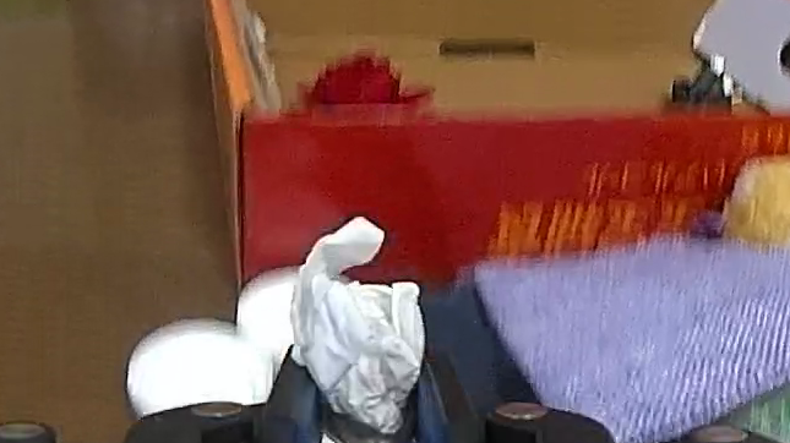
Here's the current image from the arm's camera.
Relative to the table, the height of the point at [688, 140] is 6.1 centimeters.
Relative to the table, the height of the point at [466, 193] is 4.3 centimeters.
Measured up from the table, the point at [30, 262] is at 0.0 centimeters.
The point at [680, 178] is 4.6 centimeters above the table.
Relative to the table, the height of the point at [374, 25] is 1.8 centimeters.
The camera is 19.5 centimeters above the table.
